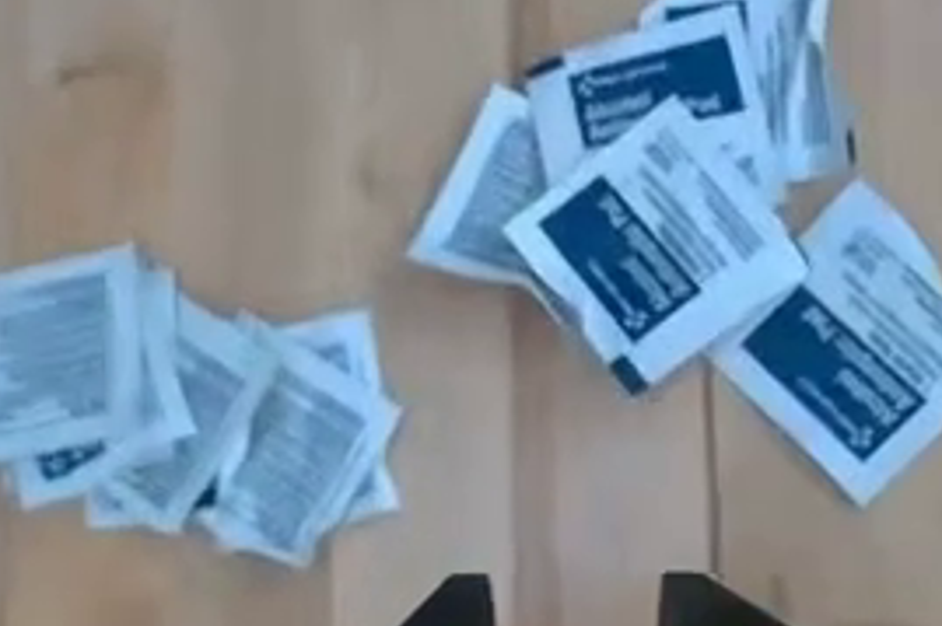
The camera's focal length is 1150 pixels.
[INFO] the alcohol pad packet at (656, 250) observed depth: 25.4 cm
[INFO] the alcohol pad packet at (656, 250) width (real): 4.8 cm
